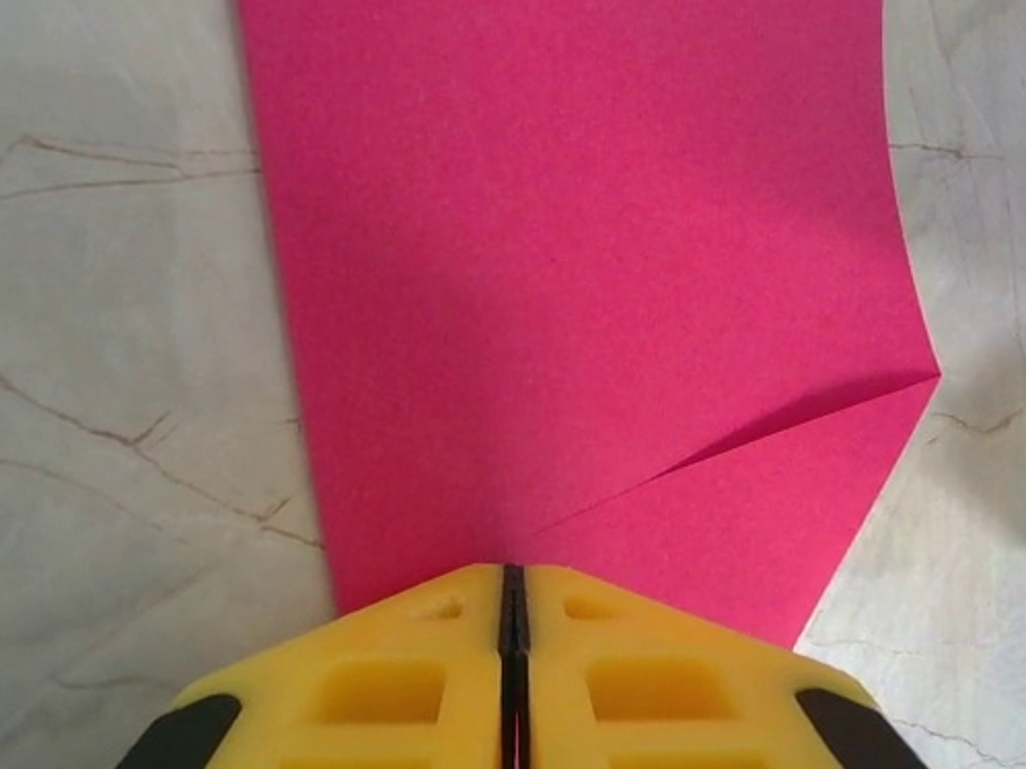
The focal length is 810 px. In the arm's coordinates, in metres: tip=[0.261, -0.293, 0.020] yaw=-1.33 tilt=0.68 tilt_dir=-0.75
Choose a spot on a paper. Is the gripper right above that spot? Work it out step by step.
Paper: at (580, 177)
Going straight down, the gripper lands at: (501, 599)
Offset right in the image ~ 0.010 m
Offset up in the image ~ 0.050 m
Image right, in the arm's axes = (cos(yaw), sin(yaw)) = (cos(-1.33), sin(-1.33)) = (0.238, -0.971)
Image up, in the arm's axes = (-sin(yaw), cos(yaw)) = (0.971, 0.238)
Move = offset right * image right + offset up * image up = 0.010 * (0.238, -0.971) + 0.050 * (0.971, 0.238) = (0.051, 0.002) m
New position = tip + move = (0.261, -0.293) + (0.051, 0.002) = (0.312, -0.291) m
Distance to move = sqrt(0.051**2 + 0.002**2) = 0.051 m
Lined up (within 0.02 m)? 0.051 >= 0.02, so no
